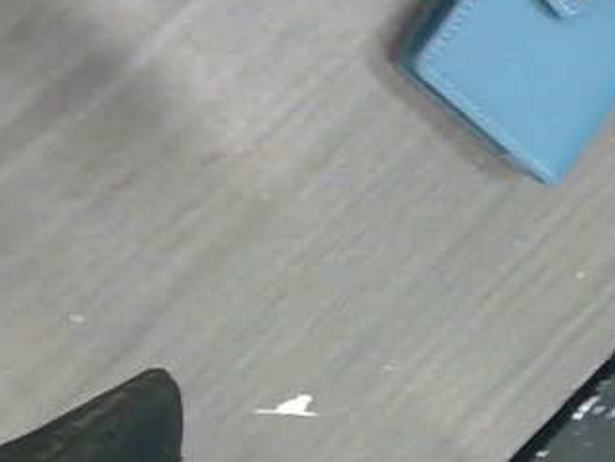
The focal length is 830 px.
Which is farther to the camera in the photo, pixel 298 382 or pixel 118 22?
pixel 298 382

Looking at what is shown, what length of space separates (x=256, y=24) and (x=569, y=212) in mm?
145

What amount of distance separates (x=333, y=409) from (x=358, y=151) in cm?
9.5

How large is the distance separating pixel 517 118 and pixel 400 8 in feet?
0.170

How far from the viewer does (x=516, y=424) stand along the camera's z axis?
341mm

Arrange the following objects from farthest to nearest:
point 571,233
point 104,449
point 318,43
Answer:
point 571,233 → point 318,43 → point 104,449

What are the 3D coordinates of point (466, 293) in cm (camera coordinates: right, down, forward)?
(6.1, 2.4, 31.1)

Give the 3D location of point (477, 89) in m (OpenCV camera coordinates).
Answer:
(0.055, -0.045, 0.264)

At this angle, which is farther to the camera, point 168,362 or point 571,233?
point 571,233

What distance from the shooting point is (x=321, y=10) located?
25.8cm

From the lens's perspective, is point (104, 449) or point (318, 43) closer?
point (104, 449)

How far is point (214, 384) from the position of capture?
0.922ft

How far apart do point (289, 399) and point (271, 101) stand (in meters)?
0.104

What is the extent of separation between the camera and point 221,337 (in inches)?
10.90

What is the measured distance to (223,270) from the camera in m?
0.270

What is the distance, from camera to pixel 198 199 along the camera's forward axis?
26.0 centimetres

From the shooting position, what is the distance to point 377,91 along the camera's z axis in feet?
0.895

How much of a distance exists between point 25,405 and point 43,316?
0.028m

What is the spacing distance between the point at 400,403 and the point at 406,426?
0.011 meters

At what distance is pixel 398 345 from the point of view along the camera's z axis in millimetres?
306

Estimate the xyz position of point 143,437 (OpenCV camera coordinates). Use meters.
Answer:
(-0.025, 0.032, 0.131)

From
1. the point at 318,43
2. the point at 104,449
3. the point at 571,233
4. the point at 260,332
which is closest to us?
the point at 104,449

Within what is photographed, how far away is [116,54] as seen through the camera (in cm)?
24.0
